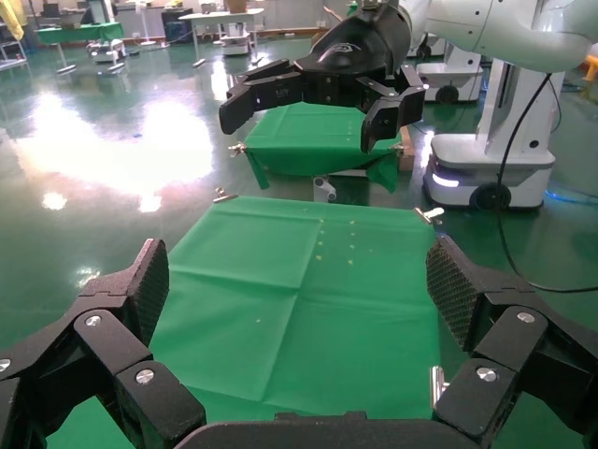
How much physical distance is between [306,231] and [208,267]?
262 millimetres

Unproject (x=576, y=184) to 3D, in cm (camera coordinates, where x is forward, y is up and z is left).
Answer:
(228.3, 21.3, -149.1)

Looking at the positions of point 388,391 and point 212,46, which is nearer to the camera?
point 388,391

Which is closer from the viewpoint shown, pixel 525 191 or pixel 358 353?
pixel 358 353

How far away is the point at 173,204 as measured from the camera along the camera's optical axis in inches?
91.82

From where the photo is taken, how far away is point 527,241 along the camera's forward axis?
1809 mm

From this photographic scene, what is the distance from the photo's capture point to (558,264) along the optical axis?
1.69m

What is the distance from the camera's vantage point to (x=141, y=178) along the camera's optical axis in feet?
8.46

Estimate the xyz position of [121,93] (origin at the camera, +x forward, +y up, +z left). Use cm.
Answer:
(406.7, 135.2, 182.5)

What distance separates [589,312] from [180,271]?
1.41 metres

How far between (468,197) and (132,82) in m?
3.90

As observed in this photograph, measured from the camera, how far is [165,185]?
2.51 m

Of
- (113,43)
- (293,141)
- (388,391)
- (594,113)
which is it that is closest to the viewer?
(388,391)

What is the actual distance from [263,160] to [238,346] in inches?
36.58

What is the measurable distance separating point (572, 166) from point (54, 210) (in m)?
3.02

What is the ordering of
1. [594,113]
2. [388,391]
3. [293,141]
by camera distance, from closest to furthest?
1. [388,391]
2. [293,141]
3. [594,113]

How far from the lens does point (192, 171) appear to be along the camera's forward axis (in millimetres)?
2694

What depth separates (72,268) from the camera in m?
1.83

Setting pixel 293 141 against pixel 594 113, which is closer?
pixel 293 141

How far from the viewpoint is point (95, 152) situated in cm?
289.5

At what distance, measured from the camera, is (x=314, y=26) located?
6.34 metres

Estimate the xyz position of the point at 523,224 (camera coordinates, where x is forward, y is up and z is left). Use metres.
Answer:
(1.922, -0.003, -1.021)

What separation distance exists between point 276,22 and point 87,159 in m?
4.52
